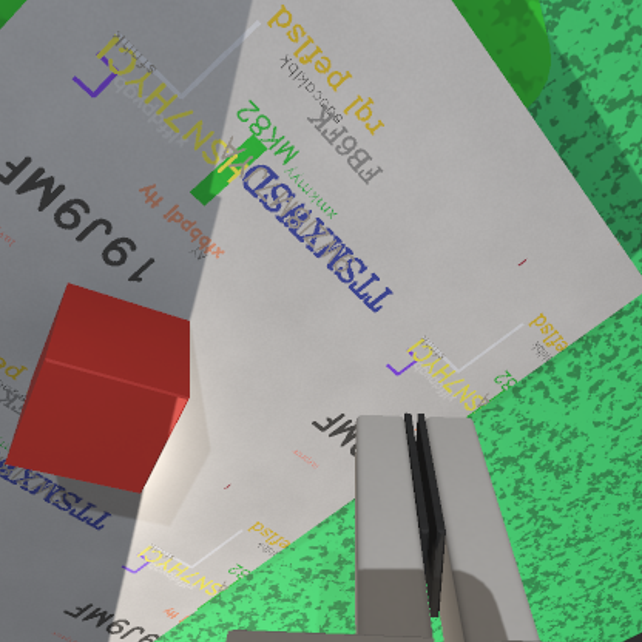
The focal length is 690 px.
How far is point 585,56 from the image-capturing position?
178 millimetres

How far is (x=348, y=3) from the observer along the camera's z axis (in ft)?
0.484

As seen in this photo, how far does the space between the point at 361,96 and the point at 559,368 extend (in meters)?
0.127

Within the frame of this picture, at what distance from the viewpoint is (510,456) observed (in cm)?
25.9

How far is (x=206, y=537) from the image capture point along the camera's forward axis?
235 mm

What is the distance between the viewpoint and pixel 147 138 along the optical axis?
0.515 feet

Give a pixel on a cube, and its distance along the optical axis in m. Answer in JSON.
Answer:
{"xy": [104, 392], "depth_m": 0.155}

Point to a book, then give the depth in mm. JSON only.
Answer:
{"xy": [233, 198], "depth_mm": 169}

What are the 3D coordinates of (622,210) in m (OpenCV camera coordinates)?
(0.091, -0.033, 0.206)

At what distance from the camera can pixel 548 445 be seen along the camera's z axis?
0.849 feet

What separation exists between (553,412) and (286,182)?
0.457 feet

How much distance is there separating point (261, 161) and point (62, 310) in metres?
0.059

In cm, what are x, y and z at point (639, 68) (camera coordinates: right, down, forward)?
(8.5, -6.8, 18.2)

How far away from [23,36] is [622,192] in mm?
165

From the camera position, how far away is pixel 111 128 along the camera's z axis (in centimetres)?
15.5

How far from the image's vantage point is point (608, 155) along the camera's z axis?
19.5cm
